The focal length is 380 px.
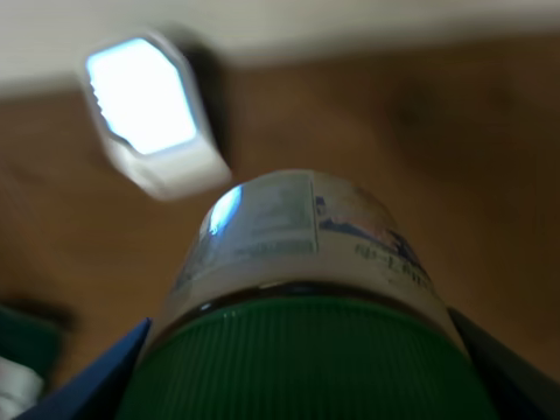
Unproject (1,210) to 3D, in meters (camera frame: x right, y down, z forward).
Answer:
(-0.329, 0.001, 0.455)

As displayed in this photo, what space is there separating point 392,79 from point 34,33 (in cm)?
36.5

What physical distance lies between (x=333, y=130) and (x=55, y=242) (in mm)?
332

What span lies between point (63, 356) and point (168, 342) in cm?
40.6

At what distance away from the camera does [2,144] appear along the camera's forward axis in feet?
1.57

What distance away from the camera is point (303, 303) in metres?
0.06

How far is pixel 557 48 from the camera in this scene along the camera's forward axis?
372mm

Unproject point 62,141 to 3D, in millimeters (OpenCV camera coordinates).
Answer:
(-262, -82, 462)

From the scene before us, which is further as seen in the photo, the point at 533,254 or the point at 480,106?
the point at 480,106

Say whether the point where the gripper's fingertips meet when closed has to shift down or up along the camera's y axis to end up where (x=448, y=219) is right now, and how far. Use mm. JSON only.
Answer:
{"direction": "up", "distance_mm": 25}

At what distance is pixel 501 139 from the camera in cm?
36.2

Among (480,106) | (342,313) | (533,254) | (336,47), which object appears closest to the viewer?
(342,313)

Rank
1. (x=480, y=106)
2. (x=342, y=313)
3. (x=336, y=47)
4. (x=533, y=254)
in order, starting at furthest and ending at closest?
1. (x=336, y=47)
2. (x=480, y=106)
3. (x=533, y=254)
4. (x=342, y=313)

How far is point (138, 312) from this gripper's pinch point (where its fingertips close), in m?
0.34

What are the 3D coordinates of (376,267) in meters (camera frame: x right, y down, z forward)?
(0.019, 0.011, 0.074)

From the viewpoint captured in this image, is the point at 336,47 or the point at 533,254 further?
the point at 336,47

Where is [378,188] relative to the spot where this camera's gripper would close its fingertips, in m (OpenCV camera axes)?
(0.095, -0.056, 0.278)

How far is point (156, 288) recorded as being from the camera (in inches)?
15.51

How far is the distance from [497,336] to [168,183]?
33.7 cm

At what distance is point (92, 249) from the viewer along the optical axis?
1.375 feet

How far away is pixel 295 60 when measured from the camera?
42.2 centimetres

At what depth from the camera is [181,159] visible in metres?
0.36

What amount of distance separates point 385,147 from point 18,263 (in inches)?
16.71

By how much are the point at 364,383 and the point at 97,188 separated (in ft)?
1.46

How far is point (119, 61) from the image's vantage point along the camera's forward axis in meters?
0.33

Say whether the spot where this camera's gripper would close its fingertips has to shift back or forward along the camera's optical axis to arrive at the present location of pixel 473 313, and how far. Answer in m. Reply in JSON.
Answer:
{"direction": "forward", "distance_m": 0.236}
